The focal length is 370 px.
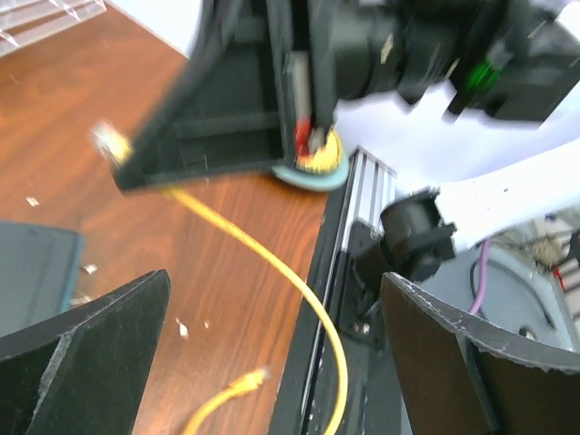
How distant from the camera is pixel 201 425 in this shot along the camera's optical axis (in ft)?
0.987

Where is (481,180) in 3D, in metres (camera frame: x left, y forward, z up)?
(-0.212, 0.399, 0.041)

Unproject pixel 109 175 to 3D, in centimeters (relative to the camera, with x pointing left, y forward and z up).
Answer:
(19.3, 39.1, 4.5)

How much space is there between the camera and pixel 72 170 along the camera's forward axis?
372 millimetres

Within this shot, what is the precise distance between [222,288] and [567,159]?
0.375 metres

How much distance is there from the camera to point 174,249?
38.2 cm

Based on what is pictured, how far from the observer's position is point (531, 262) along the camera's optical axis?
32.34 inches

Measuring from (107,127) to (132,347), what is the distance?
38.2cm

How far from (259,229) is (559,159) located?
1.101 ft

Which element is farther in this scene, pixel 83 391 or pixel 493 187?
pixel 493 187

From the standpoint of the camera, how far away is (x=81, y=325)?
88 mm

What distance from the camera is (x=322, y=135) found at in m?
0.179

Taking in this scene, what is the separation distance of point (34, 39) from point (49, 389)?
51.7cm

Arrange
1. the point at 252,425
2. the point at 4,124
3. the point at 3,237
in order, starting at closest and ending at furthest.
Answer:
the point at 3,237 → the point at 252,425 → the point at 4,124

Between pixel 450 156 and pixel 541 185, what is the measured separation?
32.9 centimetres

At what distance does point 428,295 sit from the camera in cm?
11.5

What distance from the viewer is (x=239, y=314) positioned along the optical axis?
0.378 metres

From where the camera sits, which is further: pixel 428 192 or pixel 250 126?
pixel 428 192

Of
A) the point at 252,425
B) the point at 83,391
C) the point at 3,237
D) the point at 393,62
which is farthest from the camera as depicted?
the point at 252,425

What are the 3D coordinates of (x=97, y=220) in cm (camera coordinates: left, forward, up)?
(18.7, 35.5, -0.3)

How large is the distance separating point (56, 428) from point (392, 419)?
15.59 inches

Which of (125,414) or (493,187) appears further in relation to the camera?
(493,187)

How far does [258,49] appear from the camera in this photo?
0.166m
